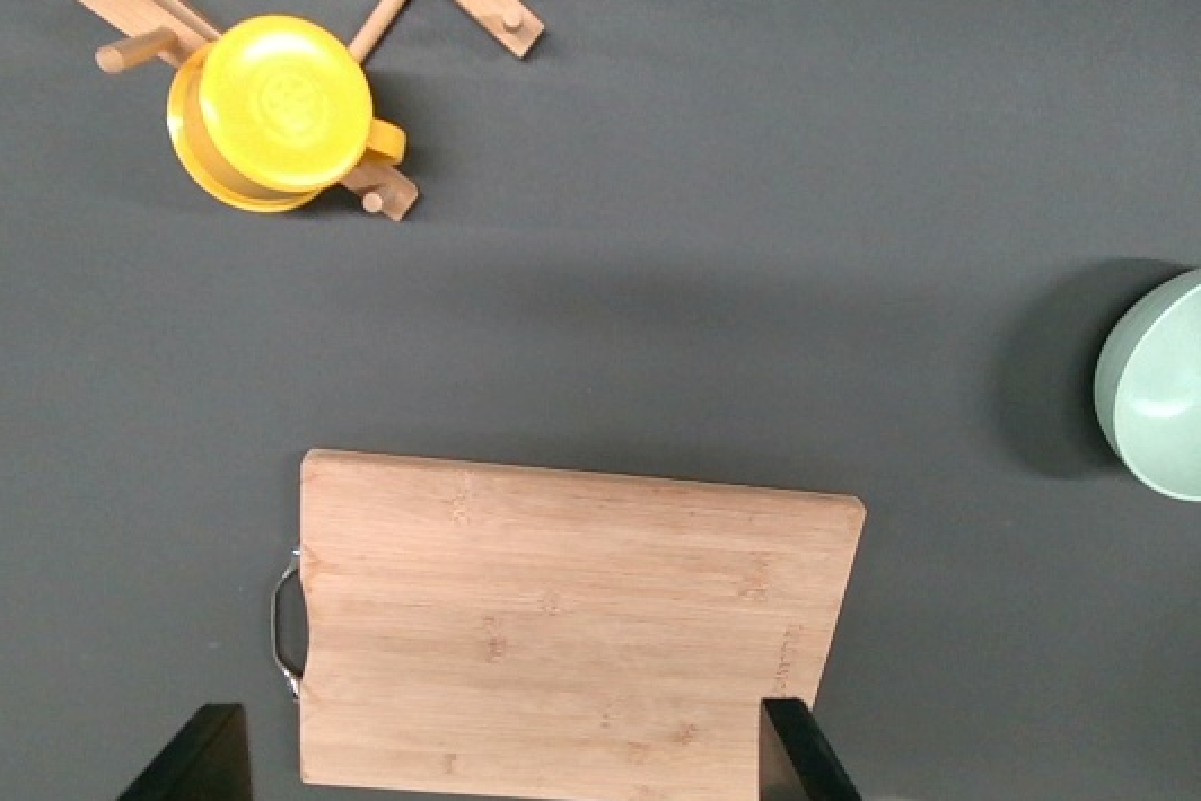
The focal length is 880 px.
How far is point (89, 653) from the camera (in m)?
0.552
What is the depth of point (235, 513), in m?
0.521
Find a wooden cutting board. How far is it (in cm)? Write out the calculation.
Pixel: (533, 632)
Opposite edges: (310, 616), (825, 658)
Apparent size = sqrt((825 - 310)**2 + (658 - 616)**2) = 517 px
True size ~ 32.5 cm
Distance from the camera = focal length * true size / apparent size = 880 * 32.5 / 517 = 55.3 cm
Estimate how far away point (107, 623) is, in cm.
54.5
